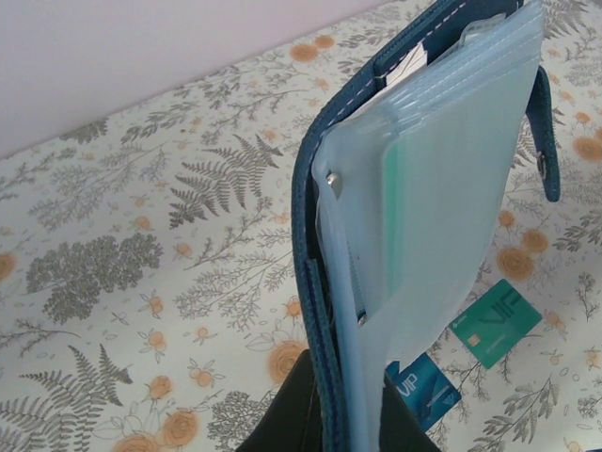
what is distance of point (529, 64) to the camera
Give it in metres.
0.088 metres

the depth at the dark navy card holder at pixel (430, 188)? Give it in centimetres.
8.7 centimetres

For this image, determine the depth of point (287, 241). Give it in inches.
17.2 inches

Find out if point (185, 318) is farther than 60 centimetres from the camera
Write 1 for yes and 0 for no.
0

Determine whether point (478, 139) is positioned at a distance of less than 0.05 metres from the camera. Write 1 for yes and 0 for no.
0

